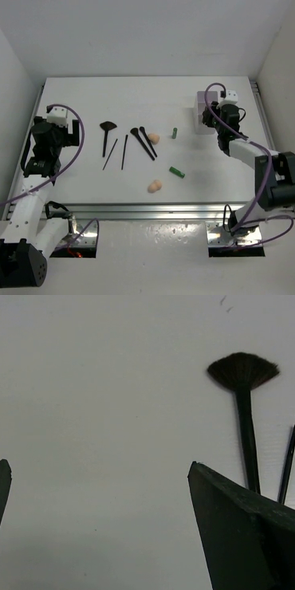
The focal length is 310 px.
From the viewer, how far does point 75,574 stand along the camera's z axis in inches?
13.26

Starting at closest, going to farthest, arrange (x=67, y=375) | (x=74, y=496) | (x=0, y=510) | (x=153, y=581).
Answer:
1. (x=0, y=510)
2. (x=153, y=581)
3. (x=74, y=496)
4. (x=67, y=375)

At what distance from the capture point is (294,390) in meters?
0.375

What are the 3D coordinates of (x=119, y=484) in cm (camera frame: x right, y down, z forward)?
(-3.3, 4.8, 36.1)

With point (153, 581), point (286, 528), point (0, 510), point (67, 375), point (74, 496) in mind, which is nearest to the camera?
point (286, 528)

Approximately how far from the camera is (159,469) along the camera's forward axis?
0.361 m

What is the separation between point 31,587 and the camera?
33.7cm

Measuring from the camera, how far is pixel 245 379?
1.239 feet

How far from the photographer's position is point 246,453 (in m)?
0.353

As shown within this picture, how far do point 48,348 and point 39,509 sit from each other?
0.727 feet

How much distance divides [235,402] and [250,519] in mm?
304

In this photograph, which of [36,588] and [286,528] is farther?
[36,588]

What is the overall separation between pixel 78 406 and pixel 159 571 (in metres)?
0.214

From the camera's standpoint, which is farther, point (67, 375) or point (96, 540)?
point (67, 375)

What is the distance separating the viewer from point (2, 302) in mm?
458

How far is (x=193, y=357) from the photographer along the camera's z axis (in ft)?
1.308

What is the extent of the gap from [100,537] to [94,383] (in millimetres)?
192

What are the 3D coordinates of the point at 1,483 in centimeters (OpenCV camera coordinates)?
(-6.5, 1.8, 13.4)

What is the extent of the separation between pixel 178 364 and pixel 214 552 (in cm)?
31.1

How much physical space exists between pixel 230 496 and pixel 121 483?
0.867 ft

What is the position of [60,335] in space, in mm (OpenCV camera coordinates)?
(-124, -153, 428)

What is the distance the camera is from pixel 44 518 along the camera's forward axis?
356mm

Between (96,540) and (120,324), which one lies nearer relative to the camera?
(96,540)
